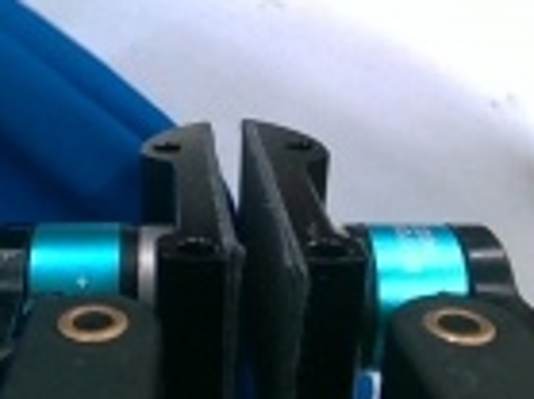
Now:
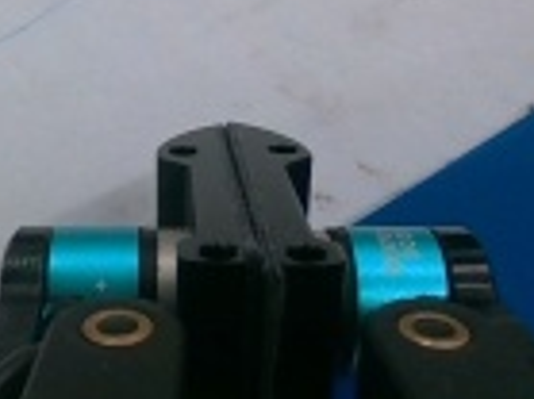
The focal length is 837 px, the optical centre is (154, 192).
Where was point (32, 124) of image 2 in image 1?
out of view
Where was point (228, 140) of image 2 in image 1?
on the gripper
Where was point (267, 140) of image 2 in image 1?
on the gripper
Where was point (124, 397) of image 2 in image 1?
on the gripper
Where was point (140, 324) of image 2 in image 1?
on the gripper
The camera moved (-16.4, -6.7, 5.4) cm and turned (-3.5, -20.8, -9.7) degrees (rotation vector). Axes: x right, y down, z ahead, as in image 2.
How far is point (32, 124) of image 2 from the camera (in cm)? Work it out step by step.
In image 1: out of view, so can't triangulate
Estimated depth ≈ 12.2 cm
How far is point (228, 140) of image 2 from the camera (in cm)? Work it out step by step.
In image 1: it moves with the camera, so can't triangulate
Estimated depth ≈ 9.9 cm
